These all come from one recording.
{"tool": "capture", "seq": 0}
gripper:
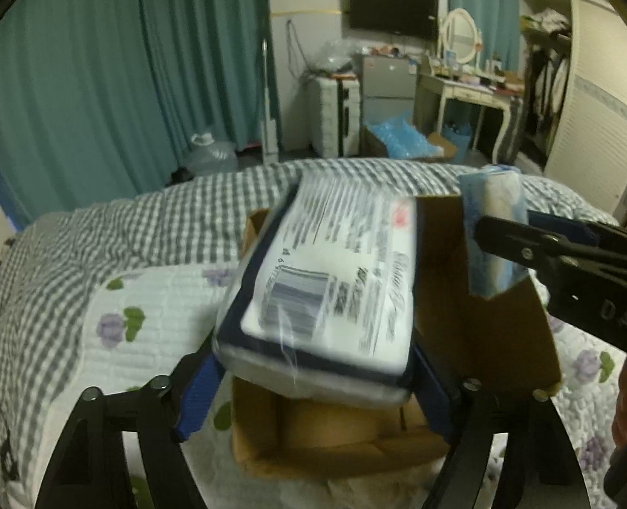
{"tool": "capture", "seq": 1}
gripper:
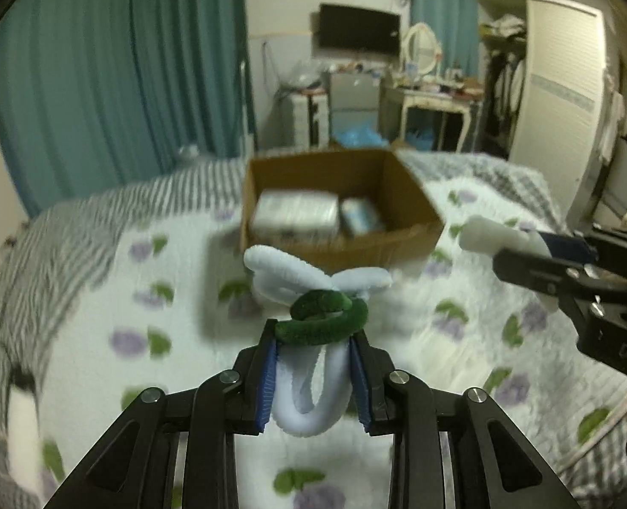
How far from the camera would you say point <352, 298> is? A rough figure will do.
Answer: Around 111 millimetres
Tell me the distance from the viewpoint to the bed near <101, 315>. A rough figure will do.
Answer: Around 217 millimetres
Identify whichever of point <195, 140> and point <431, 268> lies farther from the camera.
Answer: Point <195, 140>
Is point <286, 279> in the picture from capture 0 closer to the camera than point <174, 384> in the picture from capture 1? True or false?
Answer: True
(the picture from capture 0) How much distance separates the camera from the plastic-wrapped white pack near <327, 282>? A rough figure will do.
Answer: Around 105 millimetres
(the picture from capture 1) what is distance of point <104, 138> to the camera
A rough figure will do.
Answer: Around 1048 millimetres
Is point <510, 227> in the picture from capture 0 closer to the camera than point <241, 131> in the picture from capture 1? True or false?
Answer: True
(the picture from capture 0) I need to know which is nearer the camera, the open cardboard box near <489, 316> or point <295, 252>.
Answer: Point <295, 252>
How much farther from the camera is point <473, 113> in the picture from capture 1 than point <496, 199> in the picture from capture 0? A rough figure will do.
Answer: 1736 millimetres
